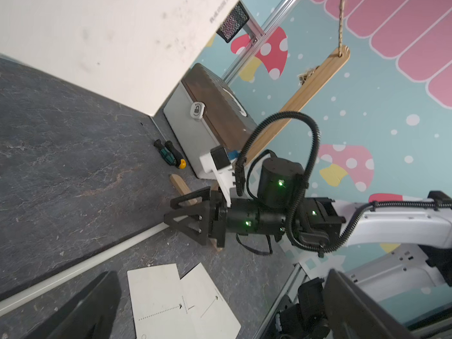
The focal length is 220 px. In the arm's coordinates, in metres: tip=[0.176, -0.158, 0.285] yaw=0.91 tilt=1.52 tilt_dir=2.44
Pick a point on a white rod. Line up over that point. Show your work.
White rod: at (99, 258)
Going straight down, the gripper lands: below the picture
Error right in the picture ≈ -0.015 m
Error up in the picture ≈ 0.159 m
Picture right, in the arm's axes = (cos(yaw), sin(yaw)) = (cos(0.91), sin(0.91)) = (0.614, 0.790)
Picture up, in the arm's axes = (-sin(yaw), cos(yaw)) = (-0.790, 0.614)
Move = error right * picture right + error up * picture up = -0.015 * (0.614, 0.790) + 0.159 * (-0.790, 0.614) = (-0.135, 0.086) m
New position = tip + move = (0.176, -0.158) + (-0.135, 0.086) = (0.041, -0.072) m
Distance to move = sqrt((-0.135)^2 + 0.086^2) = 0.160 m
Lined up before moving (within 0.02 m)? 0.160 >= 0.02, so no
